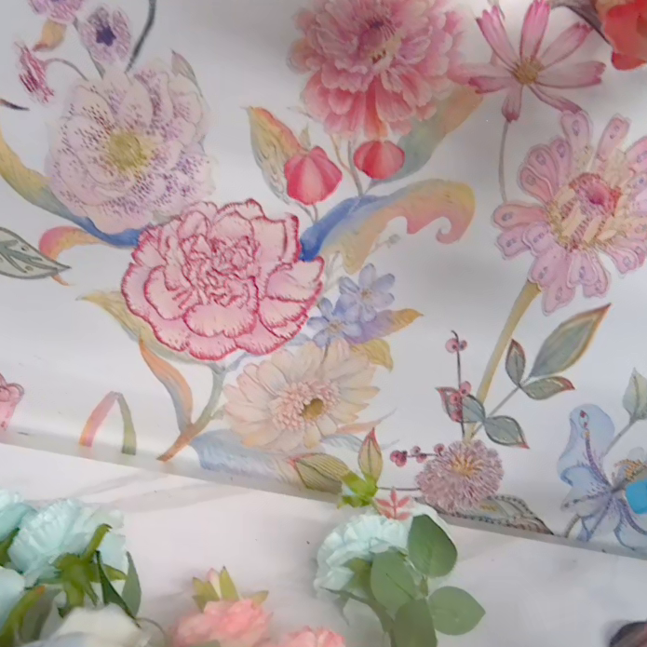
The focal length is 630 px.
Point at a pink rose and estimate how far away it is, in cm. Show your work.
Location: (222, 285)
Endpoints: (147, 323), (299, 244)
Apparent span = √((299 - 147)² + (323 - 244)²) = 171 px
Physical span ≈ 13.6 cm
Depth = focal length × physical span / apparent span = 630 × 13.6 / 171 = 50.1 cm
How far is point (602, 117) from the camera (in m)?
0.482
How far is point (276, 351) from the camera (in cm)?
53.9
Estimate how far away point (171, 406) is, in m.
0.551
